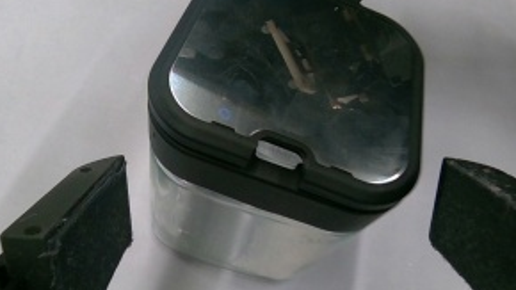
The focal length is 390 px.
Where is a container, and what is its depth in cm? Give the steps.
Location: (285, 82)
Edges: (148, 85), (416, 175)
Apparent size = √((416 − 148)² + (175 − 85)²) = 283 px
Actual size ≈ 7.3 cm
Distance from the camera = focal length × actual size / apparent size = 390 × 7.3 / 283 = 10.1 cm
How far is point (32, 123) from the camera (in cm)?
17.8
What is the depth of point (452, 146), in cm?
22.5
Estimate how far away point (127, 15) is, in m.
0.222
